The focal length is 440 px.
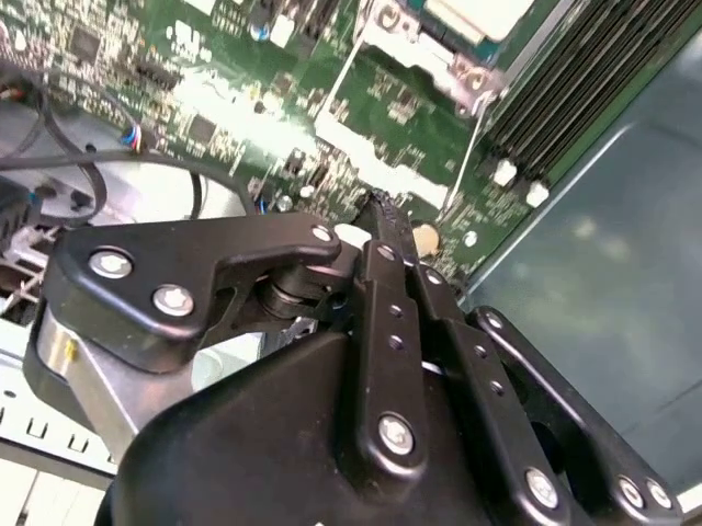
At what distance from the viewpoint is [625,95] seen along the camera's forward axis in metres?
0.20

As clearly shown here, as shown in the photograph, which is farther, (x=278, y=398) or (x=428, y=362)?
(x=428, y=362)

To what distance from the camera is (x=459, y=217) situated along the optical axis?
0.23 meters

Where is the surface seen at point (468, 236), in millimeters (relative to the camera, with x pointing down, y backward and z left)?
(-13, -234, -64)

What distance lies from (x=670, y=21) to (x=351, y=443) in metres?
0.22

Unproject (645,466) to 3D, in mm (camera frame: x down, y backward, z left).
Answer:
(46, -95, -65)

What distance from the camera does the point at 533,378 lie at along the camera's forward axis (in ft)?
0.36

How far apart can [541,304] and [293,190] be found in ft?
0.43

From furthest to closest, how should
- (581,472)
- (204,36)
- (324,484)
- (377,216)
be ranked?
(204,36) > (377,216) > (581,472) > (324,484)

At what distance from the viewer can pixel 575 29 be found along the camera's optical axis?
0.599 feet

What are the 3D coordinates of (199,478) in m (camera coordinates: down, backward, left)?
(0.027, -0.053, 0.019)

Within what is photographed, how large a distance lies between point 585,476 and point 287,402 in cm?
6.7

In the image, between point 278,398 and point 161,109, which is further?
point 161,109

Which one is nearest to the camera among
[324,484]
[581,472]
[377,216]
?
[324,484]

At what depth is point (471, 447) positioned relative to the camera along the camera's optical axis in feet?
0.26

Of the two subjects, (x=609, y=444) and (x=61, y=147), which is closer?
(x=609, y=444)

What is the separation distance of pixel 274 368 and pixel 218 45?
0.17 m

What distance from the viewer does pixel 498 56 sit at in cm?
18.6

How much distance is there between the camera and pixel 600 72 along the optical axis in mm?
191

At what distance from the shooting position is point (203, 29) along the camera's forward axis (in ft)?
0.61

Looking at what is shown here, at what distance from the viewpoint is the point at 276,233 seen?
109 millimetres

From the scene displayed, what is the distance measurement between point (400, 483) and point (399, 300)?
0.05m

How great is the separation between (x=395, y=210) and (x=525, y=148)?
0.09 m
